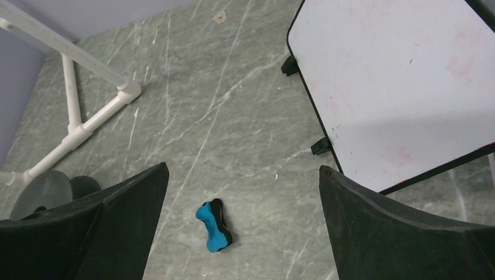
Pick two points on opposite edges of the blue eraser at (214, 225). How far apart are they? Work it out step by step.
Actual span ~ 7.2 cm
Edge pixels: (206, 202), (223, 248)
Span in the image = sqrt((223 - 206)**2 + (248 - 202)**2) = 49 px
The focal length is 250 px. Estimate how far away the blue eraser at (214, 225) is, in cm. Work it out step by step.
Depth = focal length * actual span / span in the image = 250 * 7.2 / 49 = 36.7 cm
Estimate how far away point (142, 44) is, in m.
0.649
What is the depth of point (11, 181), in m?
0.612
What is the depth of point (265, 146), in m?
0.416
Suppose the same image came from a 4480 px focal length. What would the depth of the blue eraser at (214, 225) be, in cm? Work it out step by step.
Depth = focal length * actual span / span in the image = 4480 * 7.2 / 49 = 658.3 cm
